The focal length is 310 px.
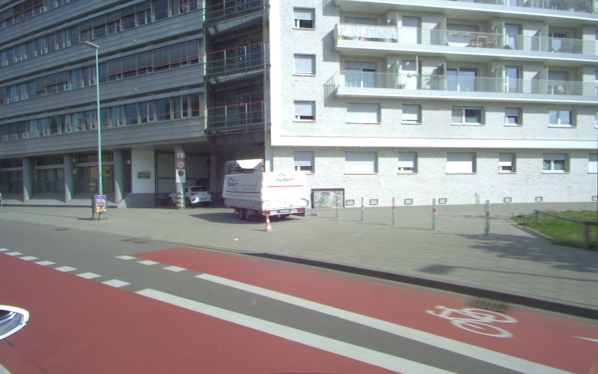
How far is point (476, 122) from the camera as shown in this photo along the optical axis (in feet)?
68.9

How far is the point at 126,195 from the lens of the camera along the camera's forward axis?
23.5 metres

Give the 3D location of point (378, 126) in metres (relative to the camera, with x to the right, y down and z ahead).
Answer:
(5.10, -4.13, 19.71)

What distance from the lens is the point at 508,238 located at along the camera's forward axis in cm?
789

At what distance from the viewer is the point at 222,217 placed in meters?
15.2

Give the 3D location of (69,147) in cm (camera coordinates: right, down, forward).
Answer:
(-1831, -348, 2439)

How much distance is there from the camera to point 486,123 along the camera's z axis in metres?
20.8

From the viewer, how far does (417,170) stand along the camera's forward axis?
20.7 metres

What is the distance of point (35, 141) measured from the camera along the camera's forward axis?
26.3 meters

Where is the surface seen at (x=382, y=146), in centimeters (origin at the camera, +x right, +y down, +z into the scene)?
(534, -289, 1970)

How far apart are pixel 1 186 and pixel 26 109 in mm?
9766

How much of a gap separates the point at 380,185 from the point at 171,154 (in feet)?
56.4

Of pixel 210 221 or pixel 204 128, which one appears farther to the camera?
pixel 204 128

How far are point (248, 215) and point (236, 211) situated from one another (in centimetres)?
410

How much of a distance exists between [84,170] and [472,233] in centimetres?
3161

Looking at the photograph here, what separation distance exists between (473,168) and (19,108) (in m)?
38.0

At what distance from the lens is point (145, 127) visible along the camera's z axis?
2130 cm

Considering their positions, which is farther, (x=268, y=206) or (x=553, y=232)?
(x=268, y=206)

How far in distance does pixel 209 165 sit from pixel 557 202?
27.7m

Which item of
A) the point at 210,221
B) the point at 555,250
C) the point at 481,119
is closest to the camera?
the point at 555,250

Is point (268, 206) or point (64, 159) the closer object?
point (268, 206)

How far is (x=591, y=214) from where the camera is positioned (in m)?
14.7

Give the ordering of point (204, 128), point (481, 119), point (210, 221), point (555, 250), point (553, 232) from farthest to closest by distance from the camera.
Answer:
1. point (481, 119)
2. point (204, 128)
3. point (210, 221)
4. point (553, 232)
5. point (555, 250)
